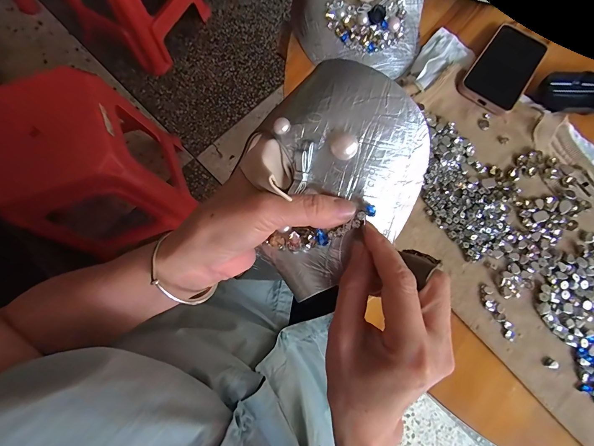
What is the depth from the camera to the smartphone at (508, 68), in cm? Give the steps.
Edge pixels: (527, 34), (479, 105)
Actual span parallel to the image plane ≈ 11.6 cm
Span in pixels = √((527 - 479)² + (105 - 34)²) = 86 px
Focal length ≈ 290 px
Distance = focal length × actual span / span in pixels = 290 × 11.6 / 86 = 39.1 cm
